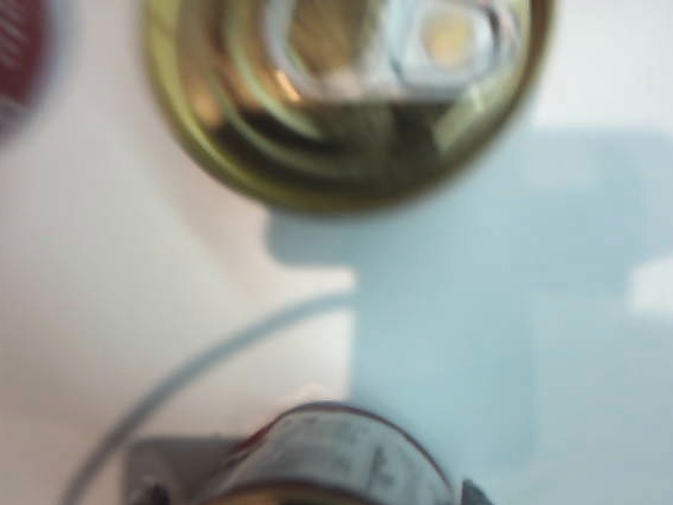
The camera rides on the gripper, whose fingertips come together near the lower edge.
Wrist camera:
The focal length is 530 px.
What's the depth to the can @ (317,105)?
A: 13.6 centimeters
B: 25.6 centimeters
C: 7.2 centimeters
D: 3.8 centimeters

C

To center the can @ (317,105) on the gripper's axis, what sideways and vertical motion is required?
A: right: 0.2 centimeters / up: 6.4 centimeters
B: right: 0.2 centimeters / down: 6.4 centimeters

A

